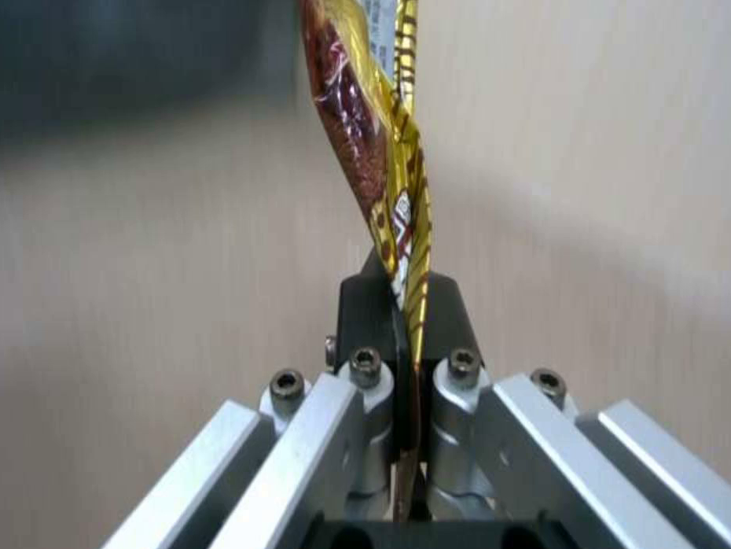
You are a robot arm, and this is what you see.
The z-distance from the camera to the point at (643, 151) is 24 inches.
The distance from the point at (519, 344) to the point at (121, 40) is 26 inches.
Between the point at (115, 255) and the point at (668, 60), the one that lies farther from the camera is the point at (668, 60).
